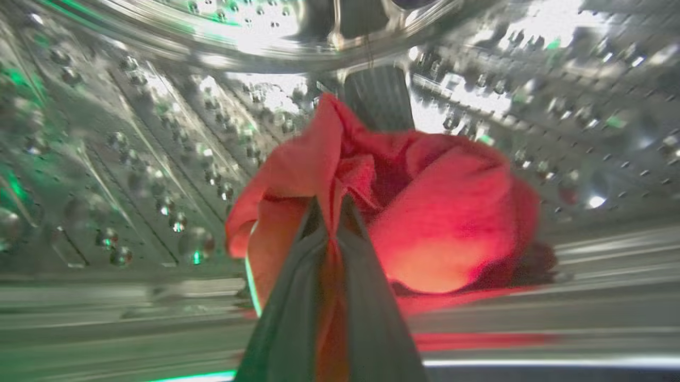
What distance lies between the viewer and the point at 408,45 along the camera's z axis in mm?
282
